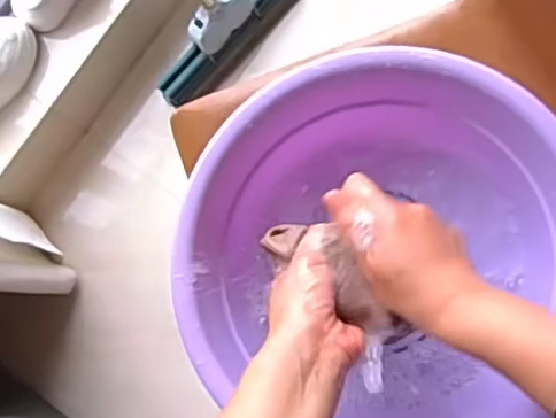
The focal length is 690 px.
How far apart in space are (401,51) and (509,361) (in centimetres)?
25.0

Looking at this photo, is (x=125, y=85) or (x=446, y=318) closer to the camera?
(x=446, y=318)

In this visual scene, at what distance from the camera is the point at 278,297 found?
49.6 centimetres

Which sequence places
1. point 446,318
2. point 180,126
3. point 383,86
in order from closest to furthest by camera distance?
1. point 446,318
2. point 383,86
3. point 180,126

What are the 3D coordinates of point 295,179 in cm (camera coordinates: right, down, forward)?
(1.6, -2.6, 62.0)

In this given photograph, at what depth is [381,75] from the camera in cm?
55.2

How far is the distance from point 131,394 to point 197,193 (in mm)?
1212

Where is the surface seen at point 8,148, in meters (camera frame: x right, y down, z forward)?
(-0.541, -0.121, 1.412)

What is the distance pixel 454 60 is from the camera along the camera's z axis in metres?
0.53

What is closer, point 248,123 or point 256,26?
point 248,123

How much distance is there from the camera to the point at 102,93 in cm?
149.4

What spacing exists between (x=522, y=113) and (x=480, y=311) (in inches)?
6.48

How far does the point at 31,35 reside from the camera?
4.368 ft

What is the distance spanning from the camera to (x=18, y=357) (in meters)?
1.38

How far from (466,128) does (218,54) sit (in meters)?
0.94

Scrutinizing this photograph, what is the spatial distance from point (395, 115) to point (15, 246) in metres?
0.95

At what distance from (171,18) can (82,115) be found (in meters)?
0.28

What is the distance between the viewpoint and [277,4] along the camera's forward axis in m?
1.47

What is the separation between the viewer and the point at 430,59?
533 mm

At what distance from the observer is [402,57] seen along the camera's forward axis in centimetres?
53.9

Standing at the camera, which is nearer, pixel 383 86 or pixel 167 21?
pixel 383 86

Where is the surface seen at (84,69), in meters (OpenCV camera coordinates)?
(-0.395, -0.285, 1.436)

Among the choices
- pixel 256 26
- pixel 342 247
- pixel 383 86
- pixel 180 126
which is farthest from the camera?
pixel 256 26
